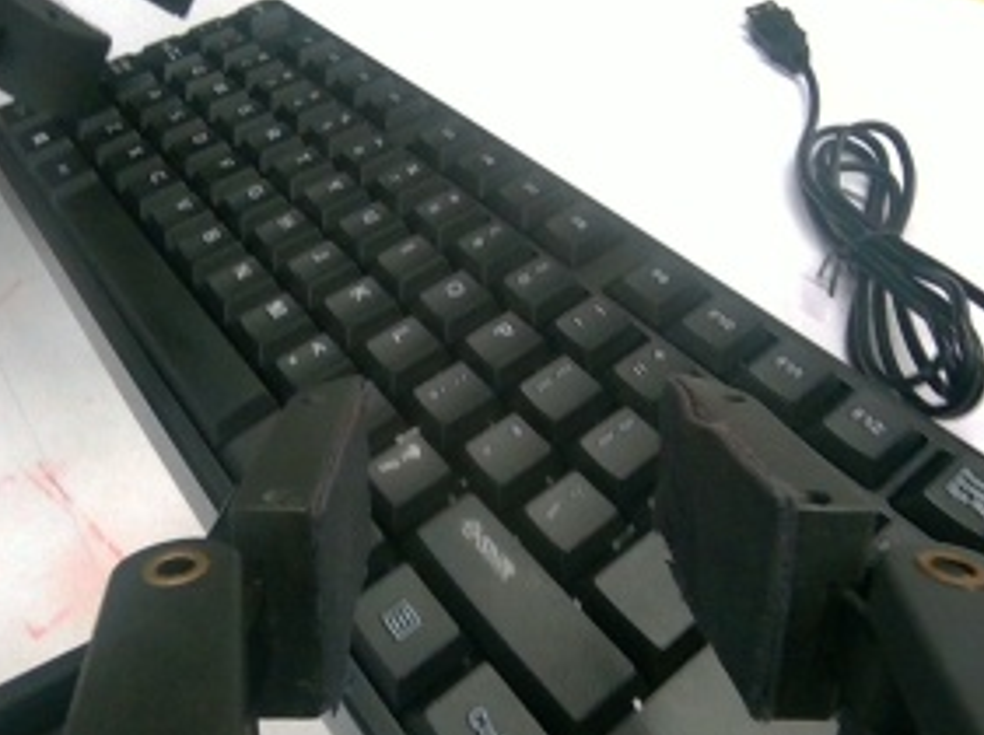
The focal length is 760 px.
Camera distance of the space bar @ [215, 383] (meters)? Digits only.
0.177
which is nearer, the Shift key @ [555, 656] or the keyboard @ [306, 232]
Shift key
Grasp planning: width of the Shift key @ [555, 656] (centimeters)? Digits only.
1.6
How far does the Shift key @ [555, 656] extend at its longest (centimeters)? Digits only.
4.7
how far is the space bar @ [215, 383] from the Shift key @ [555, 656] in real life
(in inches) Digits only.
3.9
